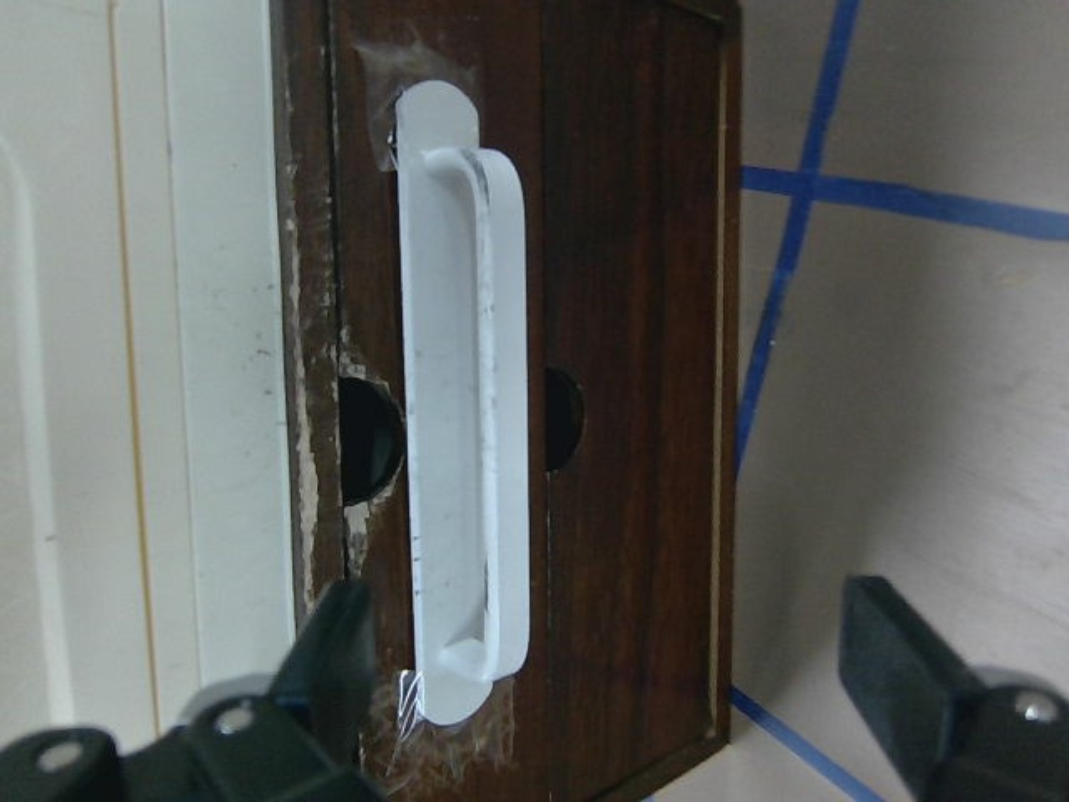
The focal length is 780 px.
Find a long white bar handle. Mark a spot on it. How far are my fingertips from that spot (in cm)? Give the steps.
Where the fingertips would meet: pixel (604, 588), depth ≈ 15.9 cm
Long white bar handle: pixel (460, 433), depth ≈ 25.0 cm
Forward = object depth − fingertip depth = 25.0 − 15.9 = 9.1 cm
Right of the fingertips ≈ -3.9 cm
Down from the fingertips ≈ -2.7 cm
Total distance = √(forward² + right² + down²) = √(9.1² + (-3.9)² + (-2.7)²) = 10.3 cm
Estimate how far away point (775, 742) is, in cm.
36.8
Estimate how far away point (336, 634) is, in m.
0.12
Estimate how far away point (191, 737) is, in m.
0.09
